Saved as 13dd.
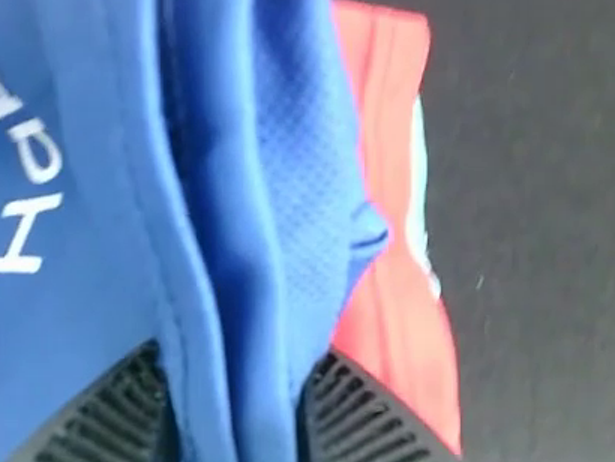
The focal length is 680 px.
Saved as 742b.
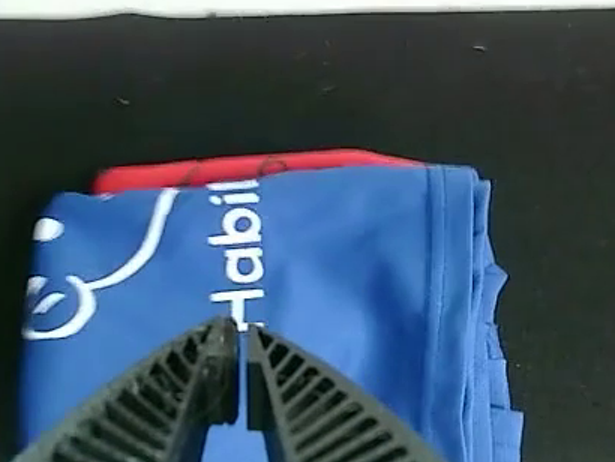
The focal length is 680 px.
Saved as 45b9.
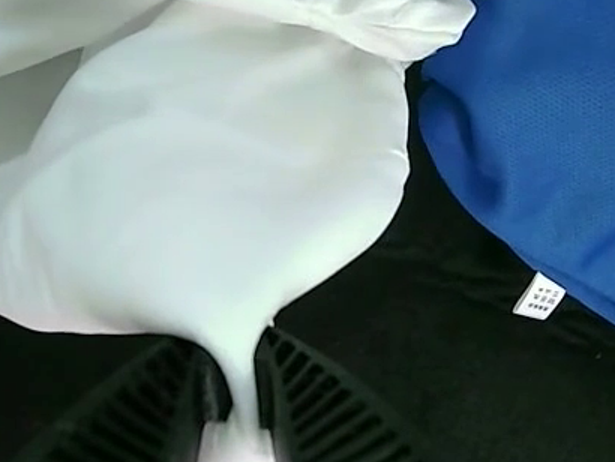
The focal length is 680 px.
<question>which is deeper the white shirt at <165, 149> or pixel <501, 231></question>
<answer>pixel <501, 231></answer>
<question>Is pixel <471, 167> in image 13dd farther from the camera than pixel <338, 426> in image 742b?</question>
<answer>Yes</answer>
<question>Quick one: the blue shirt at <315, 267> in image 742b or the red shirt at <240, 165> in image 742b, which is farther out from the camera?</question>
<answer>red shirt</answer>
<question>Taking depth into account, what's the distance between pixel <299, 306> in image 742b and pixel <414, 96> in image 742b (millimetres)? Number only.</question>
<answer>177</answer>
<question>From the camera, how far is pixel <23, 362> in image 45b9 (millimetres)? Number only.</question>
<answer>255</answer>
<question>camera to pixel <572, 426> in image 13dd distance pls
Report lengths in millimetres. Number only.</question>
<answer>257</answer>
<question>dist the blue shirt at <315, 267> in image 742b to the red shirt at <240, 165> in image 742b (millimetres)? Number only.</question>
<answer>72</answer>
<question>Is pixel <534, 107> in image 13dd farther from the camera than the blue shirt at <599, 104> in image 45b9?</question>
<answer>Yes</answer>
